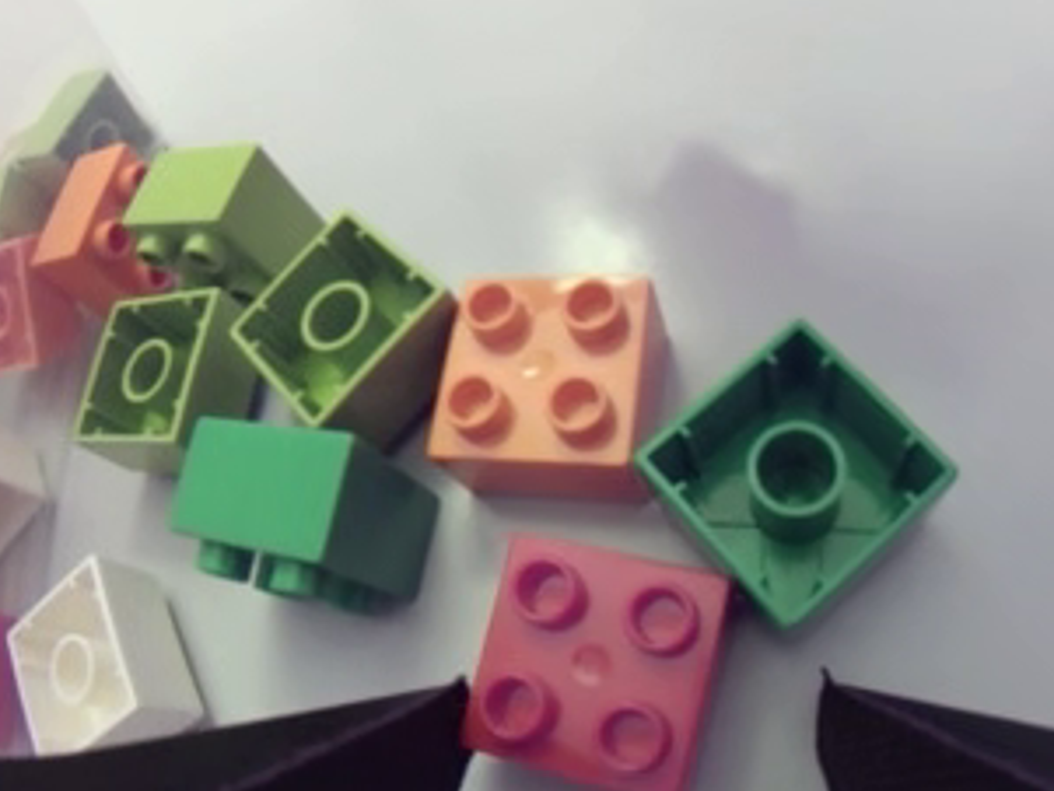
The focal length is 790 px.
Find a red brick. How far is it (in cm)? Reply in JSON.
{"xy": [600, 666], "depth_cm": 10.4}
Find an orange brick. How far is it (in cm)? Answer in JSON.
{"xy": [548, 379], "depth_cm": 11.8}
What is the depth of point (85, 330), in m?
0.16
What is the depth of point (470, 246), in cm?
15.1
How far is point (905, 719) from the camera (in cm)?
8.2
